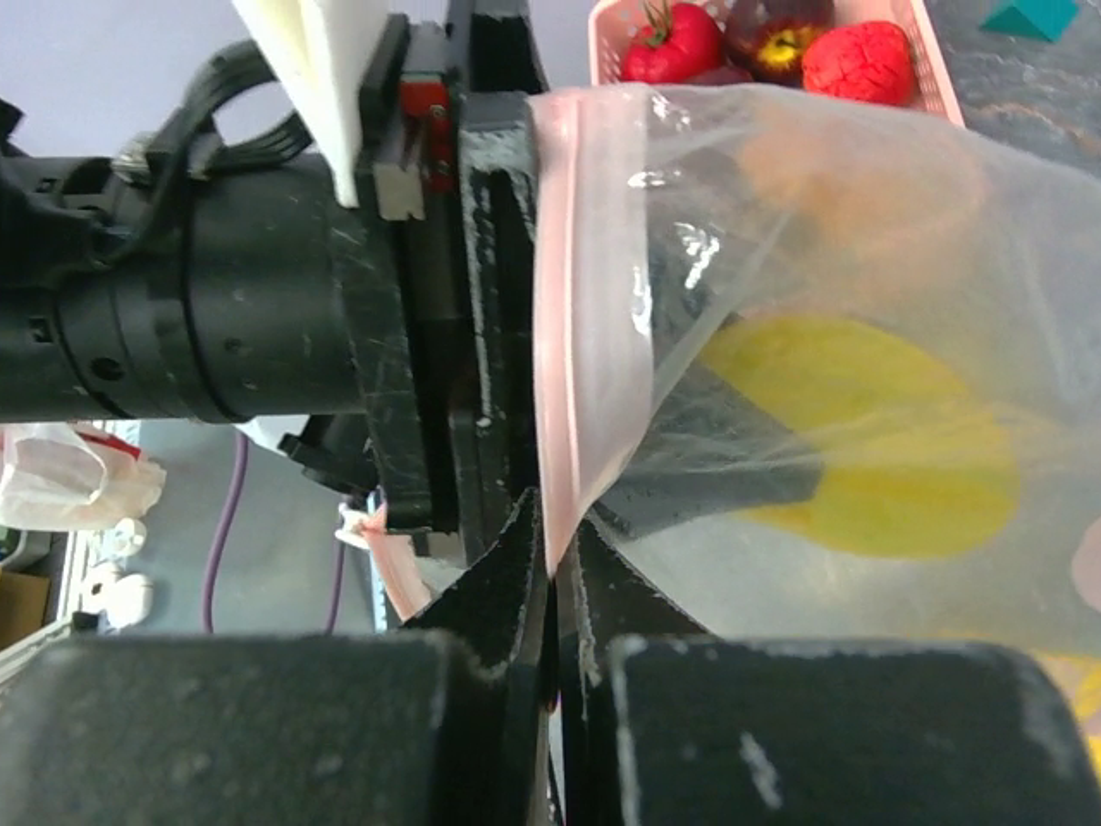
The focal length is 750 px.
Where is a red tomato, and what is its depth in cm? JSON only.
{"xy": [675, 50], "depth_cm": 52.3}
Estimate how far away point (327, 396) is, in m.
0.15
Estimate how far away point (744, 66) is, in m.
0.51
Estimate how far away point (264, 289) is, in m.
0.14
